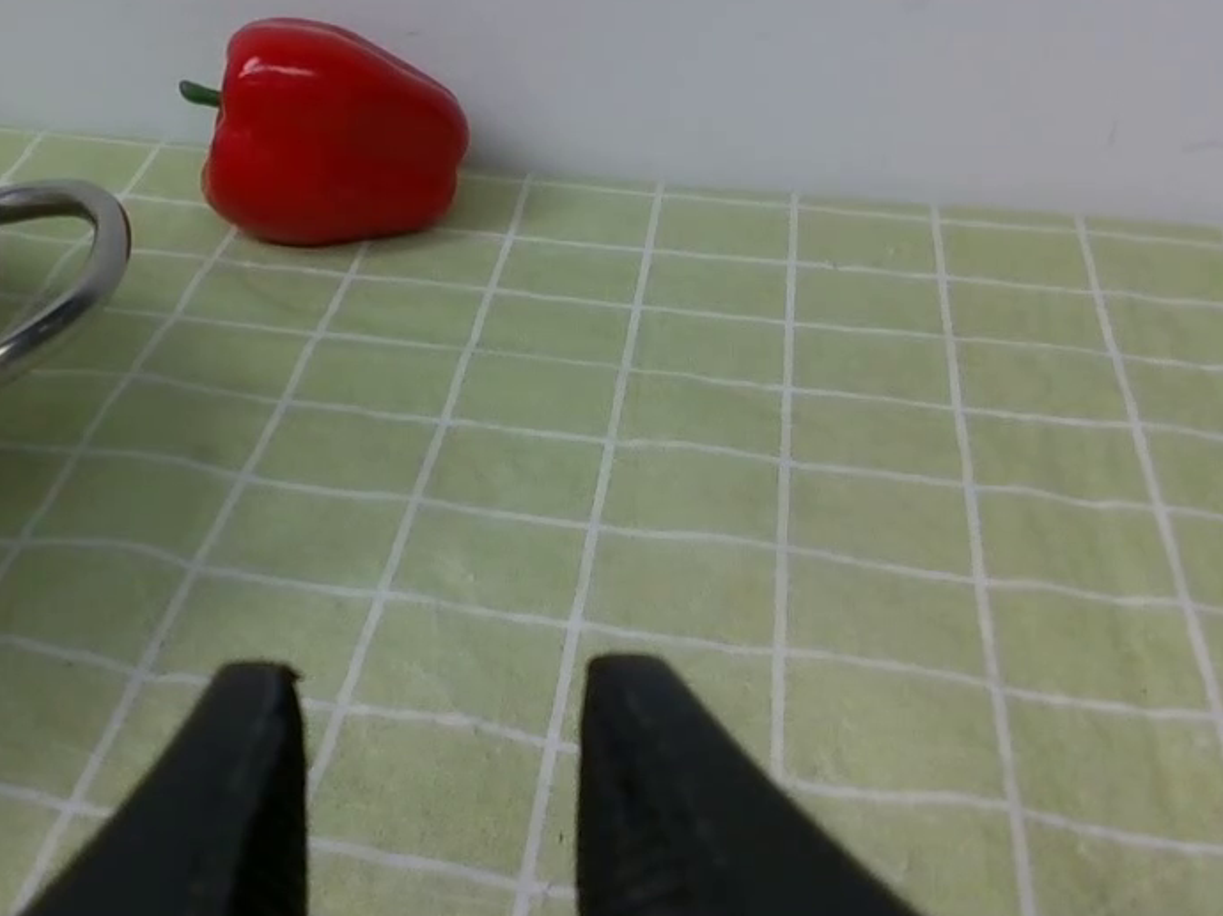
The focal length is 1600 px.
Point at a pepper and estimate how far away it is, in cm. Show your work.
Position in the image: (337, 146)
Edge pixels: (210, 146), (460, 106)
Size in pixels = √((460 - 210)² + (146 - 106)²) = 253 px
Real size ≈ 8.8 cm
Depth = focal length · real size / size in pixels = 1600 · 8.8 / 253 = 55.7 cm
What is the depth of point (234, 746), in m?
0.099
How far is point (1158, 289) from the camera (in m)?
0.530
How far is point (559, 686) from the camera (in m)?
0.375
